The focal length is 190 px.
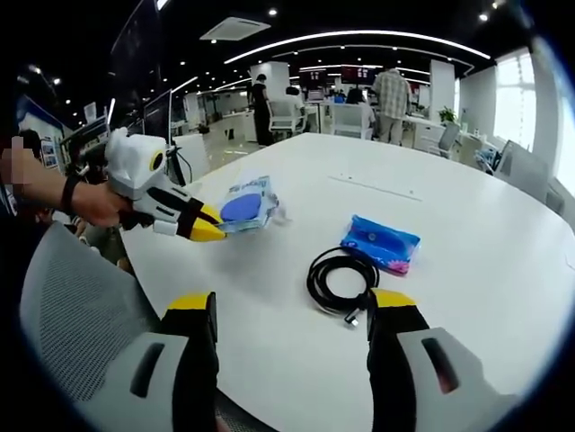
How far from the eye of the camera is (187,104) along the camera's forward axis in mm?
4636

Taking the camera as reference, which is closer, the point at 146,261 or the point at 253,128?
the point at 146,261

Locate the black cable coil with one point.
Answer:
[340, 281]

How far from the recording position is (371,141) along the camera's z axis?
94.5cm

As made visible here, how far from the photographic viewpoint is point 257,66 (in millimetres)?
4618

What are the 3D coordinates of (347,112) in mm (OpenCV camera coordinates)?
(761, -1339, 2222)

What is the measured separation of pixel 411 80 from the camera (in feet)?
12.279

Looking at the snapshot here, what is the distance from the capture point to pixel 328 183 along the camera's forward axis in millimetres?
539

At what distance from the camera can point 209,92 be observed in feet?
15.558

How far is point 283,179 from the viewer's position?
0.581m

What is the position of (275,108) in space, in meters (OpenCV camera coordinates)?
(-0.245, -1.693, 2.754)

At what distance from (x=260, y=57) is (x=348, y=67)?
3.741 m

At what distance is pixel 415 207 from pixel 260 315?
423 mm

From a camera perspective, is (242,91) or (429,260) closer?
(429,260)

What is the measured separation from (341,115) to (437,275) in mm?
2568

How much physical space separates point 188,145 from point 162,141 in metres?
1.903

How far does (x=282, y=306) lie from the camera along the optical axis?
0.238 meters

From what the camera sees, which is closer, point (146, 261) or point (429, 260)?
point (429, 260)
